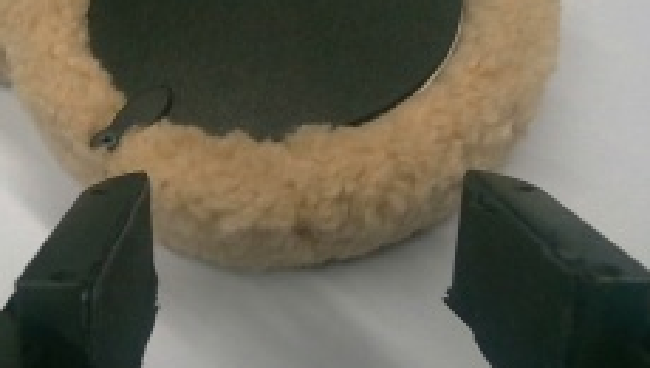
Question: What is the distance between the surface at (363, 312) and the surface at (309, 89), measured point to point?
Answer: approximately 5.0 cm

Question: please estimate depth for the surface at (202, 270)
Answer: approximately 14.0 cm

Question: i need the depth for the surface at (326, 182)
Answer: approximately 11.9 cm

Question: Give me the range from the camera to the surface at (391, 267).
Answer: approximately 14.3 cm

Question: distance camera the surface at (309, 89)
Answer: approximately 13.4 cm

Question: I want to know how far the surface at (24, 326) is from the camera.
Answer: approximately 6.3 cm

